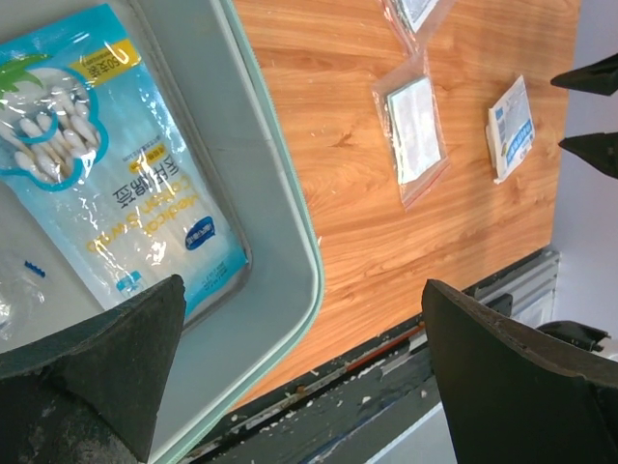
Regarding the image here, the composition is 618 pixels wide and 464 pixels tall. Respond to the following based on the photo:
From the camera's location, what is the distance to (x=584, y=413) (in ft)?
0.208

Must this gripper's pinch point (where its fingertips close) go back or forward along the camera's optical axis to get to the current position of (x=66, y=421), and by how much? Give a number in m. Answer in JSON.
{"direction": "back", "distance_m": 0.075}

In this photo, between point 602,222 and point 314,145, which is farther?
point 602,222

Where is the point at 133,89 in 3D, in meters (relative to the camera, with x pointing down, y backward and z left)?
(-0.074, -0.216, 0.091)

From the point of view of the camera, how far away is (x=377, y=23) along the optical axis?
0.357 meters

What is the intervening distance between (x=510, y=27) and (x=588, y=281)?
49.0 cm

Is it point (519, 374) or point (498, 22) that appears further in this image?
point (498, 22)

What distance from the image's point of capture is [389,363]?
1.526 ft

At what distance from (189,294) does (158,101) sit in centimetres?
11.9

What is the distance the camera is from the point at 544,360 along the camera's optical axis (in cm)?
7.9

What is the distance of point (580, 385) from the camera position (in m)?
0.064

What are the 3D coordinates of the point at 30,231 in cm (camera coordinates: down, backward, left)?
(0.0, -20.7, 14.0)

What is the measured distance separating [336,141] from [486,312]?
10.34 inches

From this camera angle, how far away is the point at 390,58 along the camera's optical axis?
1.233 ft

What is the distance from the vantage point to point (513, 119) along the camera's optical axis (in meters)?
0.517

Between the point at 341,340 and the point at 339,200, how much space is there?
137 millimetres

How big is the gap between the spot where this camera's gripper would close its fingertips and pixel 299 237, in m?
0.090

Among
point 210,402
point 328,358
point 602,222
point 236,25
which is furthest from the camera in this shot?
point 602,222

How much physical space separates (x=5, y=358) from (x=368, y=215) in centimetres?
33.9

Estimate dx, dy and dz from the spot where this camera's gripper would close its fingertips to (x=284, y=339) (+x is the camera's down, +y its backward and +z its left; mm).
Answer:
(44, -93, 12)

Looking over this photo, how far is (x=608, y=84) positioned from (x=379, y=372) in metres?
0.380

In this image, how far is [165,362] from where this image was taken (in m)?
0.126

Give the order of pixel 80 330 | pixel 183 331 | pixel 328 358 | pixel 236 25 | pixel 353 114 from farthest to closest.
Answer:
pixel 328 358, pixel 353 114, pixel 183 331, pixel 236 25, pixel 80 330

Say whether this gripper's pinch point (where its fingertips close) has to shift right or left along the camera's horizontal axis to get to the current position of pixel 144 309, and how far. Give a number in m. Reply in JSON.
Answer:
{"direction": "left", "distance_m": 0.041}

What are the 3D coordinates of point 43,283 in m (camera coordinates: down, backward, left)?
(0.027, -0.214, 0.137)

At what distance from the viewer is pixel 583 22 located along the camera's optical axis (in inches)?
25.85
